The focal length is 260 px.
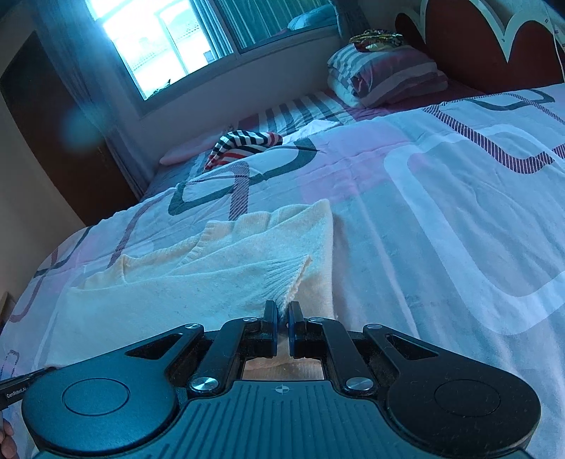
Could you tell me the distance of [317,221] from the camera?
9.72 inches

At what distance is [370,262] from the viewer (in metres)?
0.199

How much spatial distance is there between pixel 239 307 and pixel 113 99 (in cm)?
213.6

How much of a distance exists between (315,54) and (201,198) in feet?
5.535

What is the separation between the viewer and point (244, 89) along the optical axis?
163.0 centimetres

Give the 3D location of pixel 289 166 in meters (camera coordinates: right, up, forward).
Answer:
(0.011, 0.109, 0.360)

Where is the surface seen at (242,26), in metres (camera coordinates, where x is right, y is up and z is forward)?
(-0.348, 1.917, 1.723)

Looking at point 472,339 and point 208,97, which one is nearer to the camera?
point 472,339

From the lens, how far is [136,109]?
1.639 metres

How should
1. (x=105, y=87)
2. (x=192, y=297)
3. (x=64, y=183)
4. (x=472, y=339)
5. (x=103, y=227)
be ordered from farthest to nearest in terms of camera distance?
(x=64, y=183) → (x=105, y=87) → (x=103, y=227) → (x=192, y=297) → (x=472, y=339)

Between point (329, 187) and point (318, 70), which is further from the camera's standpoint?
point (318, 70)

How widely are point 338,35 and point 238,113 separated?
93.3cm

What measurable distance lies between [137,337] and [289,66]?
187.3cm

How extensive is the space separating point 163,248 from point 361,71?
124.2 centimetres

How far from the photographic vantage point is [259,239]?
0.261m

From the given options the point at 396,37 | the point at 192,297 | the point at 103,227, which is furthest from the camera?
the point at 396,37

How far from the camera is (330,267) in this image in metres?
0.203

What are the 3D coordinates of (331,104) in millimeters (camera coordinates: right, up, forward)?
(281, 781, 1316)

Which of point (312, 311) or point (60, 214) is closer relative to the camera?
point (312, 311)

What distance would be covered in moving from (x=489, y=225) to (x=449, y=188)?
2.44 inches

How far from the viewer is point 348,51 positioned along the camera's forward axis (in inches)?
46.82

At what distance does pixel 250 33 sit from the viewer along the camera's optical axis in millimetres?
1781

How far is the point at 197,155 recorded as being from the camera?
1531mm
